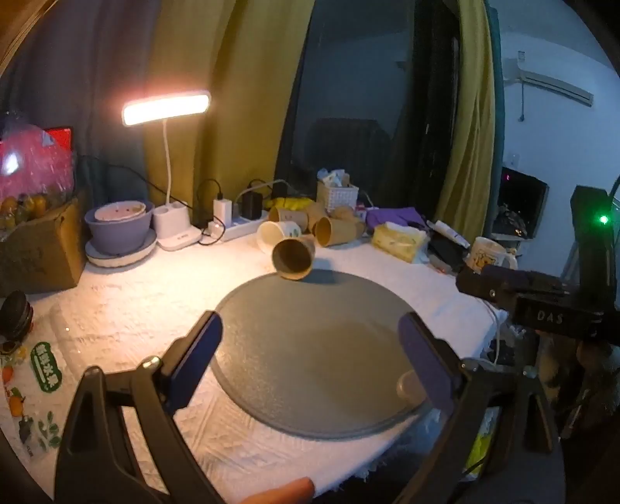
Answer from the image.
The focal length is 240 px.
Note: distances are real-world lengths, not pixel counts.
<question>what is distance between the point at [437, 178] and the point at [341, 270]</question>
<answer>That's roughly 95.1 cm.</answer>
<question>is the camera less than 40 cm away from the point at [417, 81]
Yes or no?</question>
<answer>No</answer>
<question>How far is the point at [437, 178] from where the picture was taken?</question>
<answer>Roughly 106.4 cm.</answer>
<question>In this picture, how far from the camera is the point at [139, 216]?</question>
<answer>The point at [139, 216] sits about 36.2 cm away.</answer>
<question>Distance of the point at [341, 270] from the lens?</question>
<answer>Close to 46.6 cm.</answer>
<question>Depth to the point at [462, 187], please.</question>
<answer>Somewhere near 99.3 cm.</answer>
